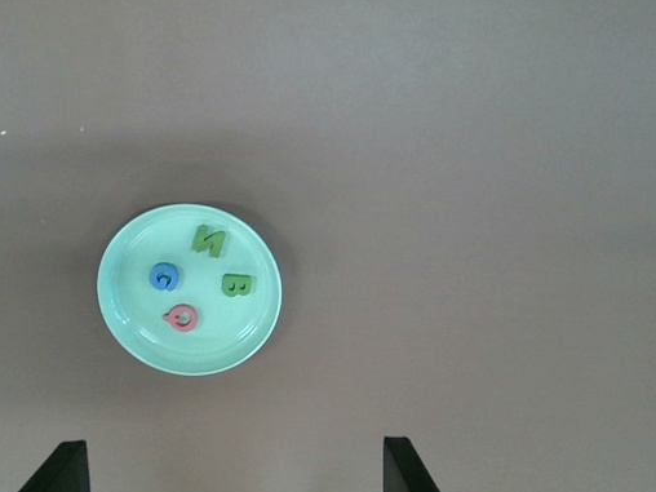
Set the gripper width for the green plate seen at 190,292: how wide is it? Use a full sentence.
For the green plate seen at 190,292, the width is 7.8 inches.

